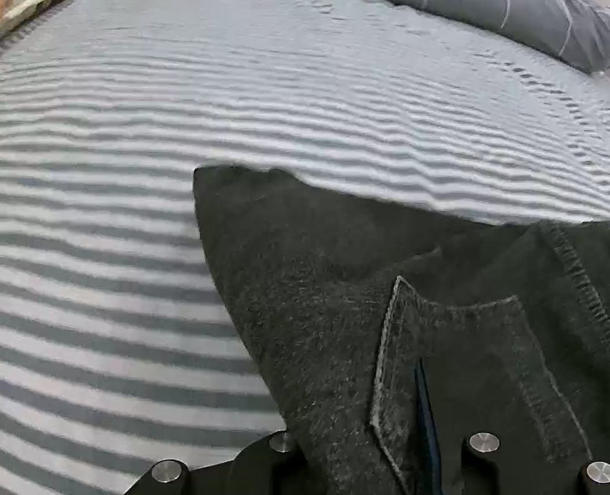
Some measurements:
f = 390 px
Looking through the camera, the spot at (x=174, y=111) is about 0.292 m away.
The distance between the lens and the spot at (x=382, y=43) is 0.474 m.
Comparing how far the spot at (x=108, y=213) and the spot at (x=249, y=358) are from the camera, the nearer is the spot at (x=249, y=358).
